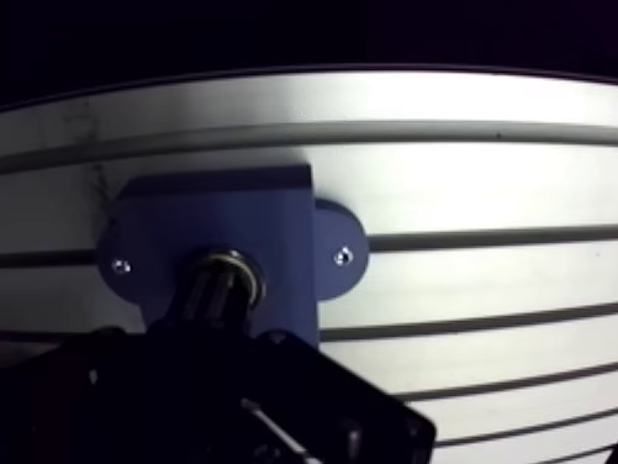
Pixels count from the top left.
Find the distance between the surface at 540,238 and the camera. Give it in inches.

around 8.2 in

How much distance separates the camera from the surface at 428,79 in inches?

around 6.8 in

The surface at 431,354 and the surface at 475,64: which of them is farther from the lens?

the surface at 431,354

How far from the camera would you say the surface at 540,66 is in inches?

around 6.7 in

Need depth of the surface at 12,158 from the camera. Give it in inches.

around 7.3 in

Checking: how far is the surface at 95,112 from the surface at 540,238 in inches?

around 8.1 in

